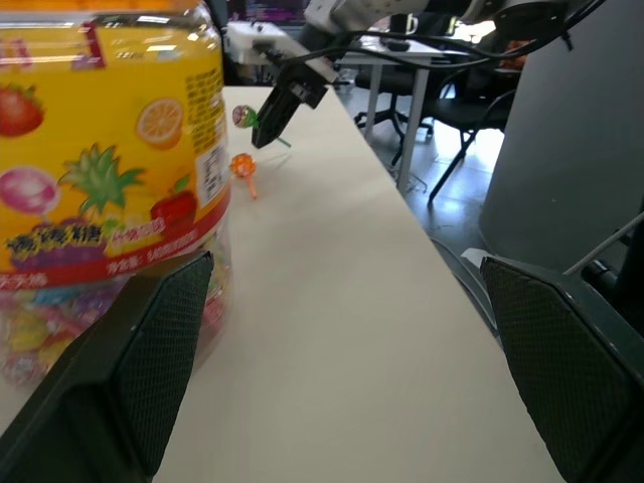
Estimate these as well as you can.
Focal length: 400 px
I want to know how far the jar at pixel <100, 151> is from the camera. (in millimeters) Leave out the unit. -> 122
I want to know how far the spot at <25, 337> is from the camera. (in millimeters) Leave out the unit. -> 150
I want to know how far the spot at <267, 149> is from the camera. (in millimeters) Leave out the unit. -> 464
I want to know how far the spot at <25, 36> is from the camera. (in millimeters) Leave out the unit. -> 106
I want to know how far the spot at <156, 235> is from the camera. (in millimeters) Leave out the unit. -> 145
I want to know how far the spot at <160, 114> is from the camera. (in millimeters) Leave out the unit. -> 131
